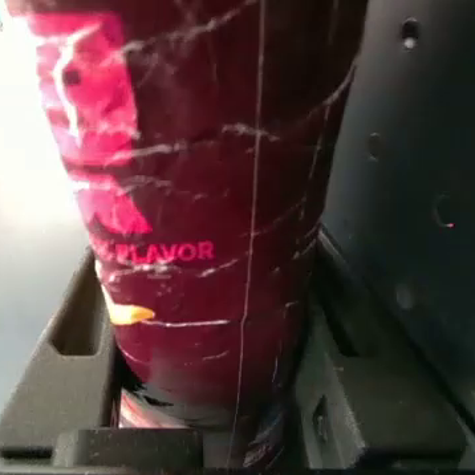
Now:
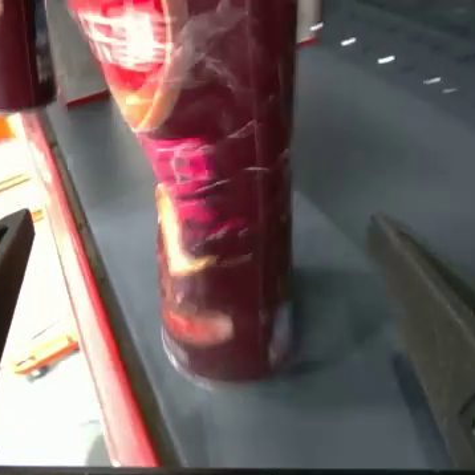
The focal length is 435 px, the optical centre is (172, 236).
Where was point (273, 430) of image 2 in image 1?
out of view
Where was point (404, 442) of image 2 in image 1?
out of view
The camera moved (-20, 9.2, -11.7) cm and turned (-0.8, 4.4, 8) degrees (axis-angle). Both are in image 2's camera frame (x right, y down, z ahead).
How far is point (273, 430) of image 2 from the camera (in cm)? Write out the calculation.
In image 1: out of view, so can't triangulate
Depth by eye ~ 19.3 cm
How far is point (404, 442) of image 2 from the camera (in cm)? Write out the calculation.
In image 1: out of view, so can't triangulate
Depth by eye ~ 18.4 cm
